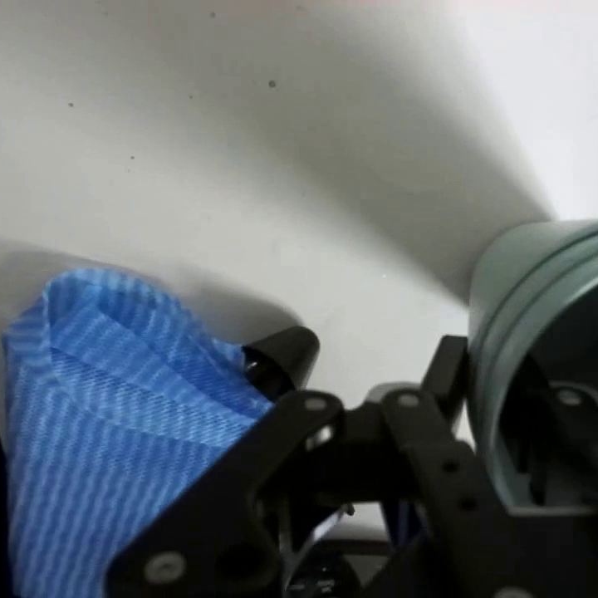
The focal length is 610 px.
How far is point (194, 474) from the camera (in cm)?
27.2
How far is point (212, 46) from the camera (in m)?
0.23
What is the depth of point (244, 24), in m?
0.23
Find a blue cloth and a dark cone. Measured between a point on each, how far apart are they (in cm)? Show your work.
Blue cloth: at (133, 401), depth ≈ 25.2 cm
Dark cone: at (281, 355), depth ≈ 25.0 cm
Gap in the image plane ≈ 6.4 cm
Depth gap = 25.2 − 25.0 = 0.2 cm
Total distance = √(gap in the image plane² + depth gap²) = √(6.4² + 0.2²) = 6.4 cm
